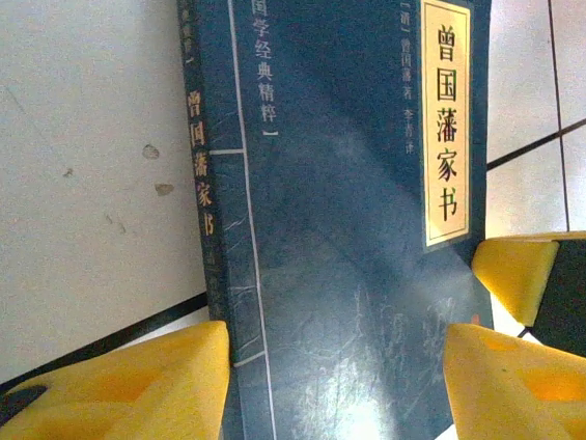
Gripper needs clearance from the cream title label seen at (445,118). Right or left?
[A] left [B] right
A
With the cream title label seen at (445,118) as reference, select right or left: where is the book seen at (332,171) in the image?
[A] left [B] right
A
